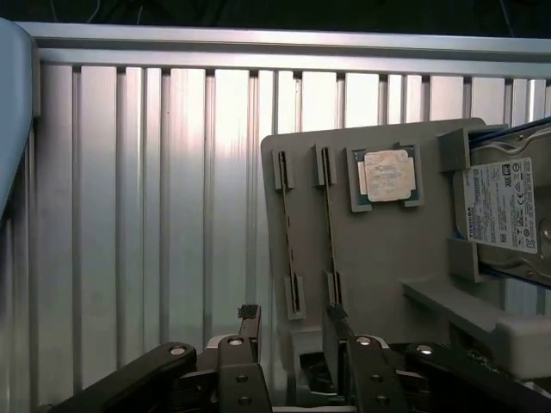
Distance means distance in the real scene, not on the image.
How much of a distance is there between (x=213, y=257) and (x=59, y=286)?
0.14 metres

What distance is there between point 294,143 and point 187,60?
0.12 meters

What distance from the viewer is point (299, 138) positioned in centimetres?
30.3

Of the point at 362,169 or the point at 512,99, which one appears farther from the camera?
the point at 512,99

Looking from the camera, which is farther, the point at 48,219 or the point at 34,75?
the point at 48,219

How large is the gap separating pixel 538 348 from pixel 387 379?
0.467 feet

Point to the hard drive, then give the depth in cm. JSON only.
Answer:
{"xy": [508, 207], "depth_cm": 23.4}

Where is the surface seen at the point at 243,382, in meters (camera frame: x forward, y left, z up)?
(0.084, 0.008, -0.043)

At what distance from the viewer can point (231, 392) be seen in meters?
0.08

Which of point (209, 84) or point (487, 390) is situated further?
point (209, 84)

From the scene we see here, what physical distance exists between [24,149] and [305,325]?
11.15 inches

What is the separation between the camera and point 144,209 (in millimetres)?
307

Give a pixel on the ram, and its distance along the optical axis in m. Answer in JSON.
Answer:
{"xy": [288, 233], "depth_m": 0.299}

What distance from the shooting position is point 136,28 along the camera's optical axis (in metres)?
0.30

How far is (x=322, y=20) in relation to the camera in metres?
1.13

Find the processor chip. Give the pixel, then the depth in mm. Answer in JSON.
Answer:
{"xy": [387, 176], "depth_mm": 292}

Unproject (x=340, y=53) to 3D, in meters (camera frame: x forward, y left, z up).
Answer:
(0.309, -0.061, 0.144)

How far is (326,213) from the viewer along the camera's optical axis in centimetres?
30.3

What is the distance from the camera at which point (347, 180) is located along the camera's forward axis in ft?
0.99

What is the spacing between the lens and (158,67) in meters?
0.31
